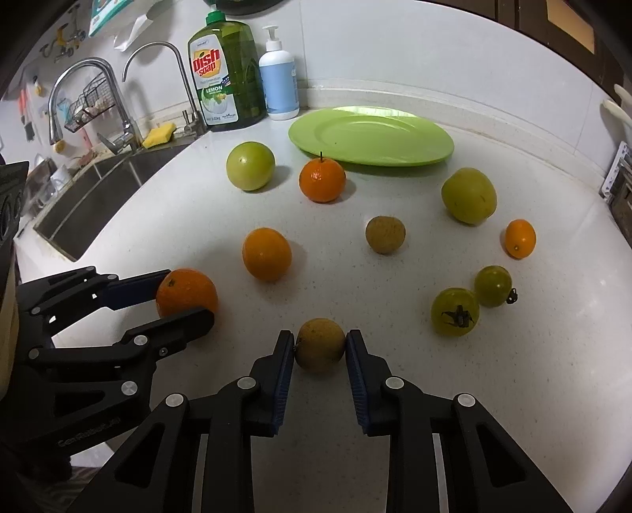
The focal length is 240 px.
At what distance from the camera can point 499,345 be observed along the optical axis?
121mm

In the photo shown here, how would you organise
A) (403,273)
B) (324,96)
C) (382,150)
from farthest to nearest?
1. (324,96)
2. (382,150)
3. (403,273)

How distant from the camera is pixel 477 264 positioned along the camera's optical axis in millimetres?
160

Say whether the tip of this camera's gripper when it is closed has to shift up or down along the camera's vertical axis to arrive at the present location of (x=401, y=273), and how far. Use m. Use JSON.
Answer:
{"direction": "up", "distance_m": 0.035}

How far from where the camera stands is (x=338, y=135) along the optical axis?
29.4cm

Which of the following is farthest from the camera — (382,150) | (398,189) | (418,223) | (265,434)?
(382,150)

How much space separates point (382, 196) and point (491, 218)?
0.113 meters

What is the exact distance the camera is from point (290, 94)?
33.1 centimetres

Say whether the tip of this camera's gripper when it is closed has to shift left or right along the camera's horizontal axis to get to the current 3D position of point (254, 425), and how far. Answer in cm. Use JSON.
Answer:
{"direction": "left", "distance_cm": 2.1}

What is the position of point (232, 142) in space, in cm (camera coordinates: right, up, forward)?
(-13.7, 20.4, 33.0)

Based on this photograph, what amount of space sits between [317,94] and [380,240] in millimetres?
390

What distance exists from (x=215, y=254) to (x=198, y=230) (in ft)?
0.137

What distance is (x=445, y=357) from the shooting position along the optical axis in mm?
123

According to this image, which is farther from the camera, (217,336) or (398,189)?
(398,189)

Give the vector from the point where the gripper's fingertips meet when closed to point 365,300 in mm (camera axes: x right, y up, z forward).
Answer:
(28, 18, 21)

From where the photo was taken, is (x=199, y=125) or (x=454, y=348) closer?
(x=454, y=348)

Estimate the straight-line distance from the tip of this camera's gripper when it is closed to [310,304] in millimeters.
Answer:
28

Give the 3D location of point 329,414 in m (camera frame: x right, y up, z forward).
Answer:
(0.005, -0.074, 0.111)

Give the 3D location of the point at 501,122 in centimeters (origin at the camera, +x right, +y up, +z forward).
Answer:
(33.7, 27.4, 28.9)

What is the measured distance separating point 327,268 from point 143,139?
759mm

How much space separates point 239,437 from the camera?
52 millimetres

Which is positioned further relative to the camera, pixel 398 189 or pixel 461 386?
pixel 398 189

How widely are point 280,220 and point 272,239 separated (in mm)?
57

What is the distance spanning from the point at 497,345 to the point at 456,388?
44 mm

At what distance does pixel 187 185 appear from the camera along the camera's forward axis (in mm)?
261

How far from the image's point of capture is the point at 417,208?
0.659 feet

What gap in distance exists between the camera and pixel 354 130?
1.003 feet
